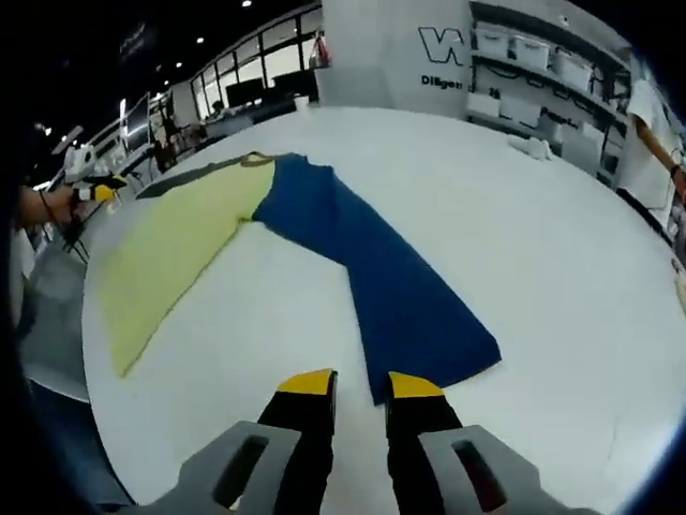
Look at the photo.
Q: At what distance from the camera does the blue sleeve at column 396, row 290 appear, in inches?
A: Around 6.8 in.
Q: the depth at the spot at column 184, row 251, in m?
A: I'd say 0.224 m.
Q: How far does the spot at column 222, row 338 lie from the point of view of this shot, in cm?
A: The camera is 15.2 cm from the spot at column 222, row 338.
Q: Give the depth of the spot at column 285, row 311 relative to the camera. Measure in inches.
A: 6.6 in.
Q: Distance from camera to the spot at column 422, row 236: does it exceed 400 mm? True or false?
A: false
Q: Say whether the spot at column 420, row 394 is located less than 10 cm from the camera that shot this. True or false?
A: true
